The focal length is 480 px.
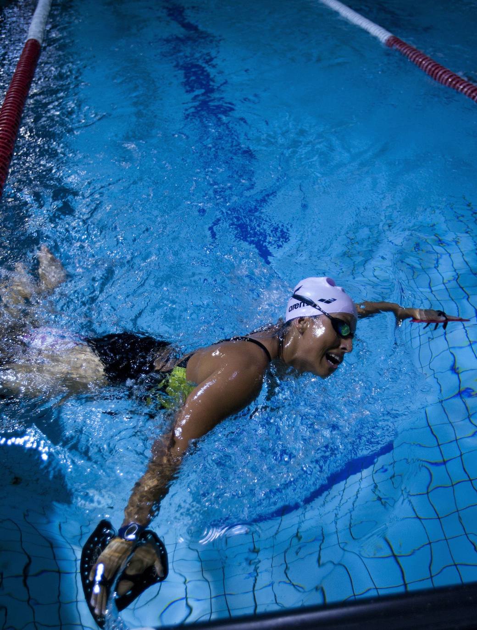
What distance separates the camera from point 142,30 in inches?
332

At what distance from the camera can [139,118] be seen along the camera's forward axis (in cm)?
616

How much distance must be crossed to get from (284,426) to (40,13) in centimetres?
935

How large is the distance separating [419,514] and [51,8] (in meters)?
10.9

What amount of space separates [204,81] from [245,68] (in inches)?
27.8

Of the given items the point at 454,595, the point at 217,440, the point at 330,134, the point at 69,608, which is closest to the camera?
the point at 454,595

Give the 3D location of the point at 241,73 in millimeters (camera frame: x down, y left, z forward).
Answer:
(-3647, -45, 7176)

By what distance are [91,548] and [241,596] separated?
0.79 m

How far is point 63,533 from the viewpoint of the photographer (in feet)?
7.65

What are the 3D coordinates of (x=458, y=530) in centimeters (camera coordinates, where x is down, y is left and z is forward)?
(108, -110, 239)

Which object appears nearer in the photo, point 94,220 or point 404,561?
point 404,561

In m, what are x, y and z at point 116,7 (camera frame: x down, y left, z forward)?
(-6.01, 2.39, 9.30)

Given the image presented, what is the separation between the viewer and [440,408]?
304 centimetres

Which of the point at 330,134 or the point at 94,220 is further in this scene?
the point at 330,134

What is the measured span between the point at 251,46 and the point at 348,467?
7300mm

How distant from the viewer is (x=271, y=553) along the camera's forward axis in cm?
237

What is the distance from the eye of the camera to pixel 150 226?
15.0 feet

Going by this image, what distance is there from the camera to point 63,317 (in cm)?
360

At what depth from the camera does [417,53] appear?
7.37 m

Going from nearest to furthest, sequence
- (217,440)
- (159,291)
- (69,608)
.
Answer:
(69,608)
(217,440)
(159,291)

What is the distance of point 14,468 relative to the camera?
2.60m

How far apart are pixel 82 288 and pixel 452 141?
4654mm

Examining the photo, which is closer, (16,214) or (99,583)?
(99,583)
